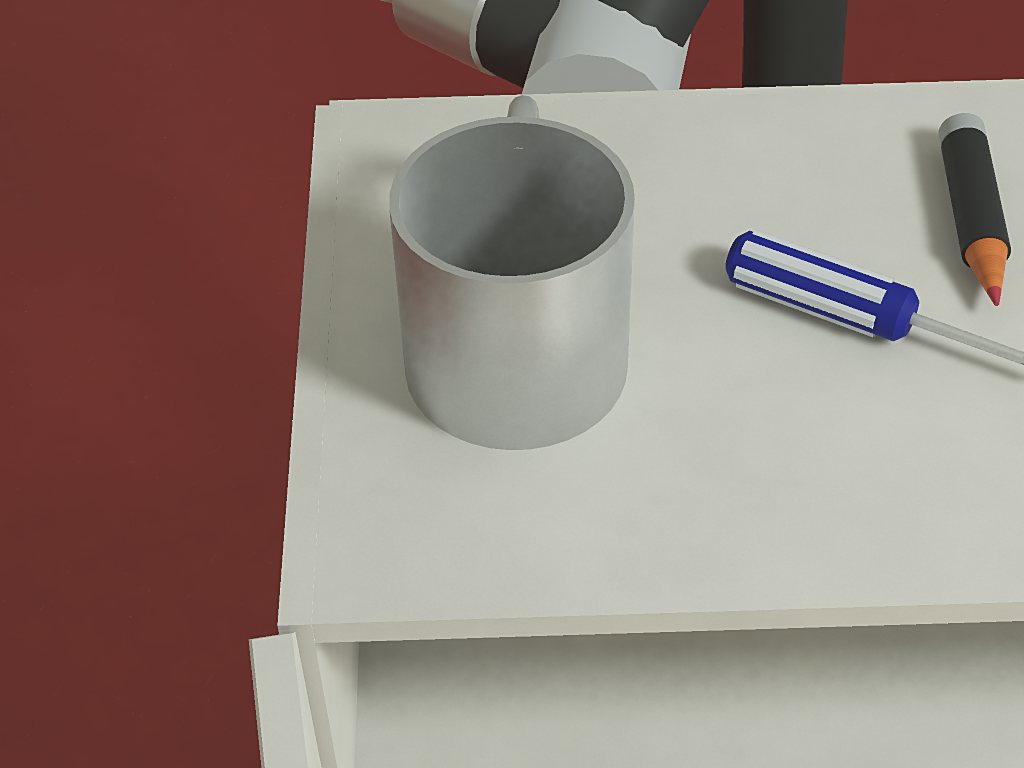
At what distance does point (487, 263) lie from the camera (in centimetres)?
62.5

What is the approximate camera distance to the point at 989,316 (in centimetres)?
62.5

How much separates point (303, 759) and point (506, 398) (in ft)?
0.425

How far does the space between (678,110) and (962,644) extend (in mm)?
234

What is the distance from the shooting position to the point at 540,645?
27.74 inches

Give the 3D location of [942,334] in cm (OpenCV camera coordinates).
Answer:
(14.4, -1.7, 60.6)

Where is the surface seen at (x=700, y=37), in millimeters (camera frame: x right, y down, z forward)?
(315, -580, 3038)

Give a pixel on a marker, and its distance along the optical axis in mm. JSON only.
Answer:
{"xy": [975, 200], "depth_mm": 640}

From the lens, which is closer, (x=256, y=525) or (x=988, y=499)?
(x=988, y=499)

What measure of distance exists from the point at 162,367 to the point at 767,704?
1.975 metres

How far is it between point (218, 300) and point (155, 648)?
0.602 m

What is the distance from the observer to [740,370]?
611 mm

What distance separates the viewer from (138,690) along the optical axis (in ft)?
7.252

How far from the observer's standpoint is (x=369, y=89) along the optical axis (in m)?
2.964

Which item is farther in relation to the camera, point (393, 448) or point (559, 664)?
point (559, 664)

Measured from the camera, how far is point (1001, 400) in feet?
1.967

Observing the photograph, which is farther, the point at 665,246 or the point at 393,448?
the point at 665,246

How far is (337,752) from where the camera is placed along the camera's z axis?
2.004 feet
